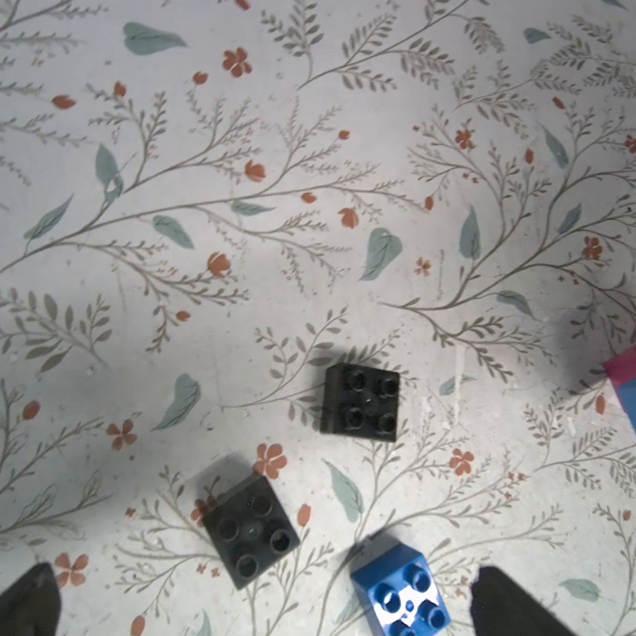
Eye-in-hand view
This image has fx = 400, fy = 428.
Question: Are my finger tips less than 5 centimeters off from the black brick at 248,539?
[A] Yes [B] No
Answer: B

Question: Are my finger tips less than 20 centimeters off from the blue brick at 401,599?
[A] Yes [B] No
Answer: A

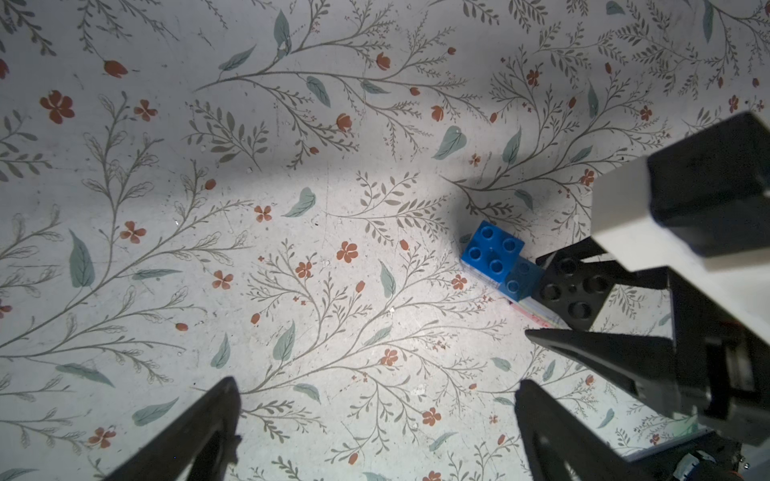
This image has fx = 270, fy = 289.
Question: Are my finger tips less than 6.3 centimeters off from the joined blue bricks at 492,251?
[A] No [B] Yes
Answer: A

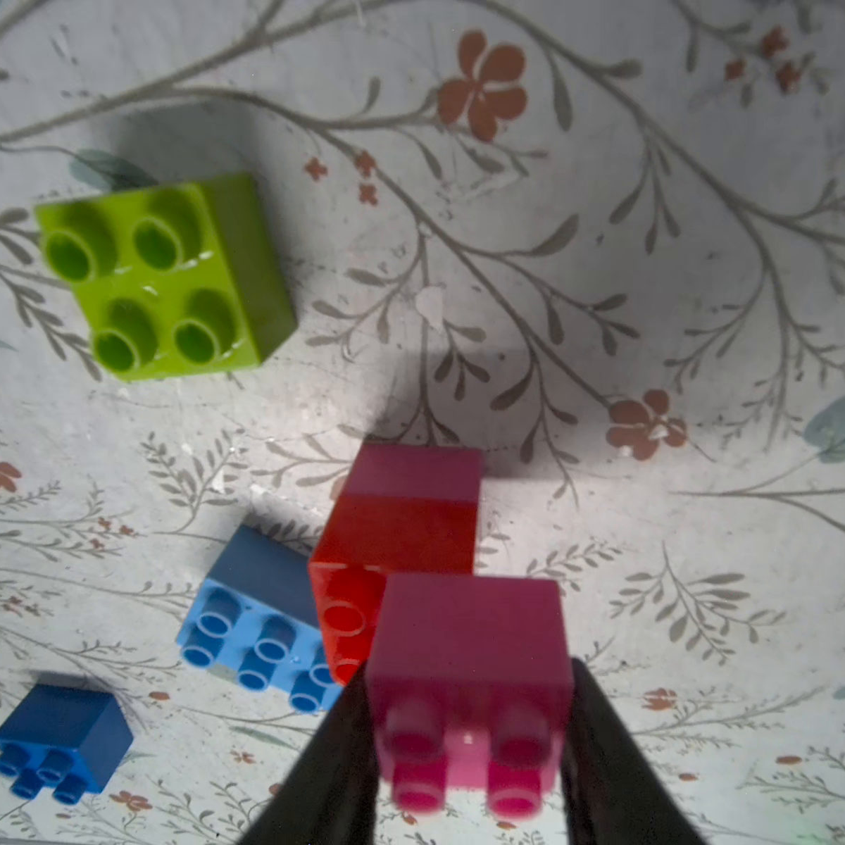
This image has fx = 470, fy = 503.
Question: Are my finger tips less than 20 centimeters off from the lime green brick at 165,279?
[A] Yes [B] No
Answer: A

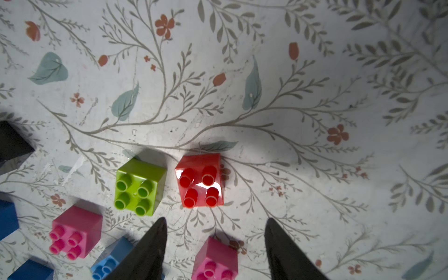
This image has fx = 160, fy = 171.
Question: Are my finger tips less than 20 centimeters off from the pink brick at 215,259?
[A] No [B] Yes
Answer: B

